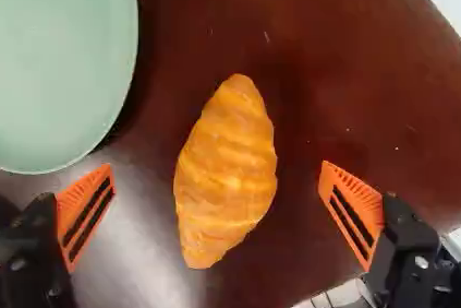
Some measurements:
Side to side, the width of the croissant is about 7cm.
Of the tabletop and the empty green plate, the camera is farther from the empty green plate.
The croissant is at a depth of 15cm.
